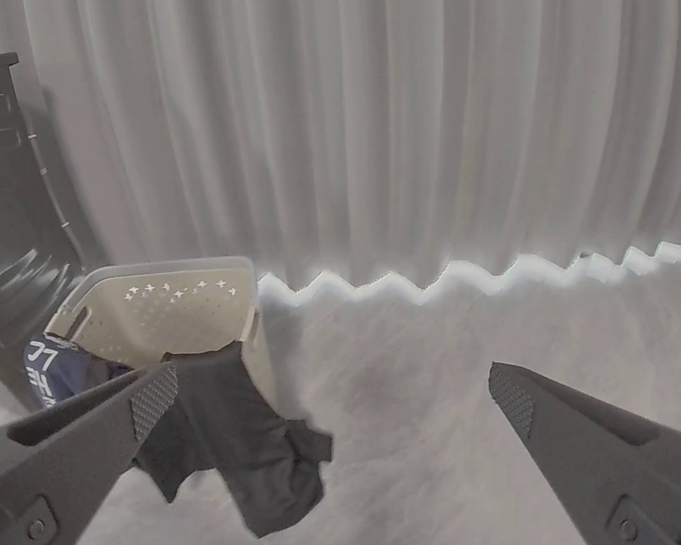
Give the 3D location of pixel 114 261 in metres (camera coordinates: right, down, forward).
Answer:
(-0.773, -0.008, 1.009)

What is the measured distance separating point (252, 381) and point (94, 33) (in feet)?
2.827

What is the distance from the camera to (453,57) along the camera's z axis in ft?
2.000

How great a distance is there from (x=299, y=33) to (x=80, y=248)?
0.848 meters

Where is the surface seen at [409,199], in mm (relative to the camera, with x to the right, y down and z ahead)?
(189, -192, 876)

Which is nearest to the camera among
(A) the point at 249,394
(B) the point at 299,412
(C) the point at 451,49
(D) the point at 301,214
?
(A) the point at 249,394

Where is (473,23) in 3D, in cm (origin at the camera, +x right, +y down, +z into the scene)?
(31.1, -54.0, 58.3)

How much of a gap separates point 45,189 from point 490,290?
1322 mm

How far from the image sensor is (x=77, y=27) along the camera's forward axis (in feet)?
1.895

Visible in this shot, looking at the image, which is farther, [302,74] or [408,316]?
[408,316]

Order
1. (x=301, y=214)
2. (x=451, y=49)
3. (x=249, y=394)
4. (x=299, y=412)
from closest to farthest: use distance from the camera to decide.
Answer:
(x=249, y=394) < (x=451, y=49) < (x=299, y=412) < (x=301, y=214)

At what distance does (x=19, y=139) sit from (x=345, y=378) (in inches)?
39.28

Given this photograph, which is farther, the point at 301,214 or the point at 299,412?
the point at 301,214

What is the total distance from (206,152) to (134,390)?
0.809m

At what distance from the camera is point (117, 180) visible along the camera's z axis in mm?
878

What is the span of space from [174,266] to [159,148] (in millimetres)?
415

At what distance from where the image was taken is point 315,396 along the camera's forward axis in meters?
0.801

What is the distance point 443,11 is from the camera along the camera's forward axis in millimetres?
537

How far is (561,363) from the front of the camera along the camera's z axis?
0.793m

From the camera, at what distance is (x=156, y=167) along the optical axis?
33.11 inches

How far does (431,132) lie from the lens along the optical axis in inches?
28.47

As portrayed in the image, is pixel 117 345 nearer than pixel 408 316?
Yes

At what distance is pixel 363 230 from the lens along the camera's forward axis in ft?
3.033
